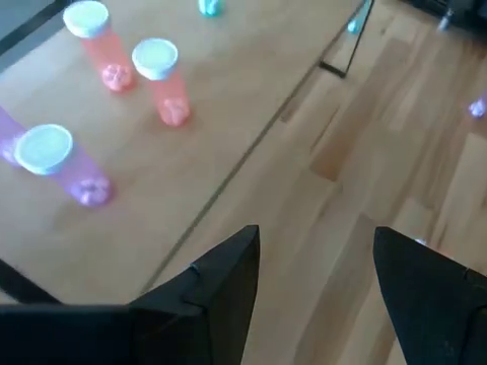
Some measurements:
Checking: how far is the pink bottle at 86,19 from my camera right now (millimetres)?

around 204 millimetres

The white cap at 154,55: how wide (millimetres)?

around 26 millimetres

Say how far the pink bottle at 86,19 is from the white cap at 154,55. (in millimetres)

around 53 millimetres

